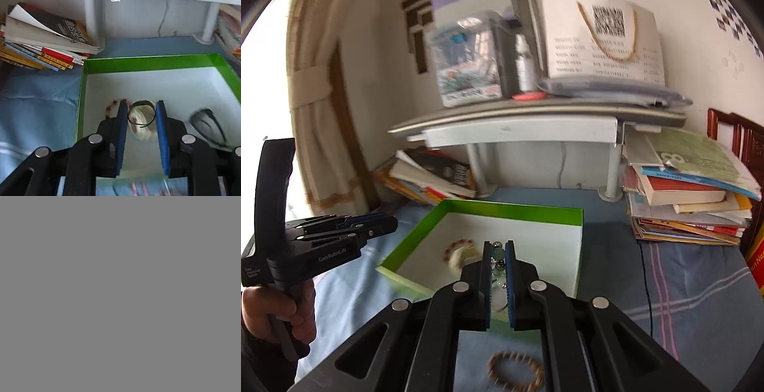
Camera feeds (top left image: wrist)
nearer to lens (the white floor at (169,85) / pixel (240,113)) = Pixel (240,113).
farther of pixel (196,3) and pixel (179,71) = Pixel (196,3).
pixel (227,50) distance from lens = 43.0 cm.
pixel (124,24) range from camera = 48.7 cm.
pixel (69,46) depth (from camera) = 35.5 cm.
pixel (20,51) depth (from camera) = 33.6 cm.
